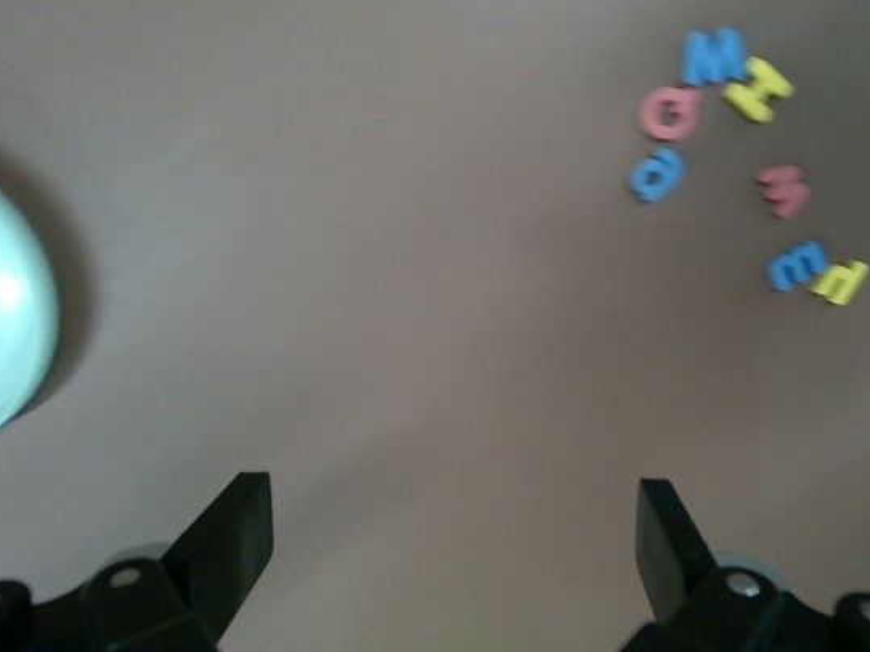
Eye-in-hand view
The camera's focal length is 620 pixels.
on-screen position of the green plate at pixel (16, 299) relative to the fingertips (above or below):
above
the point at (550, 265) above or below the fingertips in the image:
above
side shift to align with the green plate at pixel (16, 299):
284 millimeters to the left
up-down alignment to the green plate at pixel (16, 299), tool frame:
27 millimeters up
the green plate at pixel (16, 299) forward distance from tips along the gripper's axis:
217 millimeters
